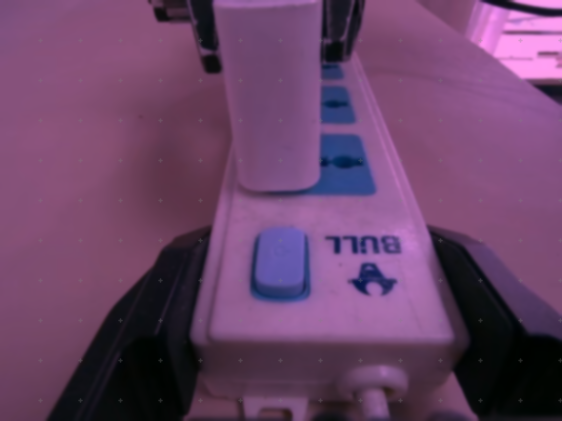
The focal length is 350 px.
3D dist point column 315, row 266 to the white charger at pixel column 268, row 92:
4 cm
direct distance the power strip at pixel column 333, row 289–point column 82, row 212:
11 cm
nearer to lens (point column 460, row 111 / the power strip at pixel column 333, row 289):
the power strip at pixel column 333, row 289
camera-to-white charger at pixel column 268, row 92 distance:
8 cm
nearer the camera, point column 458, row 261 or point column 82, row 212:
point column 458, row 261
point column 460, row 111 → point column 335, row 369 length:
20 cm
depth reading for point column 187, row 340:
7 cm
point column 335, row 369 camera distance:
7 cm
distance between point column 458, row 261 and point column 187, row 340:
6 cm
